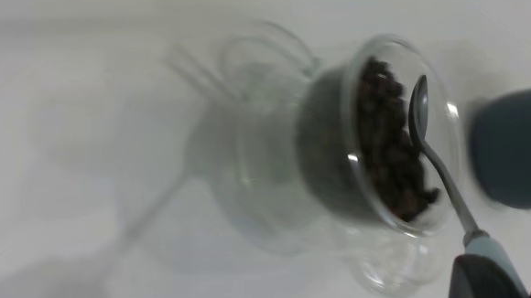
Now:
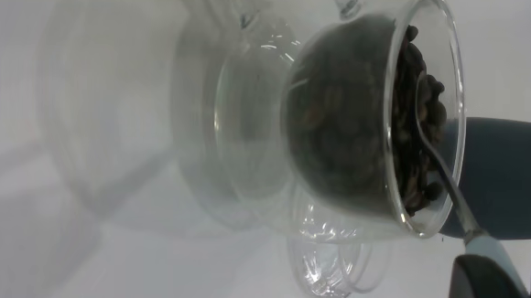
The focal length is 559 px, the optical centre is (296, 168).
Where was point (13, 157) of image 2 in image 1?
[99, 245]
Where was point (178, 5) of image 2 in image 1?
[198, 97]
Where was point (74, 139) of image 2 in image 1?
[140, 220]
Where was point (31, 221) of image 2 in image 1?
[122, 285]
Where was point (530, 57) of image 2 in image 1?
out of view
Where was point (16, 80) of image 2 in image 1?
[89, 192]
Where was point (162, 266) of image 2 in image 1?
[232, 297]
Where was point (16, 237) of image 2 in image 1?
out of view
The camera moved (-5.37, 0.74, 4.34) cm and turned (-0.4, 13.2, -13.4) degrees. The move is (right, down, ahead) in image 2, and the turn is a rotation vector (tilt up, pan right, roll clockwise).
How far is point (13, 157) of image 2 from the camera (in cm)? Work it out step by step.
Same point in image 1: (99, 245)
Lens distortion: small
With the camera's turn undone = (99, 245) rotated by (0.4, -13.2, 13.4) degrees = (-75, 180)
Shift in x = -75 - 13 = -88 px
Pixels from centre = -75 - 296 = -371 px
Depth = (focal length * move right - pixels from centre * move ahead) / shift = (559 * (-5.37) - (-371) * 4.34) / (-88) = (-3001.83 - (-1610.14)) / (-88) = -1391.69 / (-88) = 15.8 cm
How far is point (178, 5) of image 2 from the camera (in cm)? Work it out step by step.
Same point in image 1: (198, 97)
Lens distortion: small
With the camera's turn undone = (198, 97) rotated by (0.4, -13.2, 13.4) degrees = (80, 50)
Shift in x = 80 - 178 = -98 px
Pixels from centre = 80 - 296 = -216 px
Depth = (focal length * move right - pixels from centre * move ahead) / shift = (559 * (-5.37) - (-216) * 4.34) / (-98) = (-3001.83 - (-937.44)) / (-98) = -2064.39 / (-98) = 21.1 cm
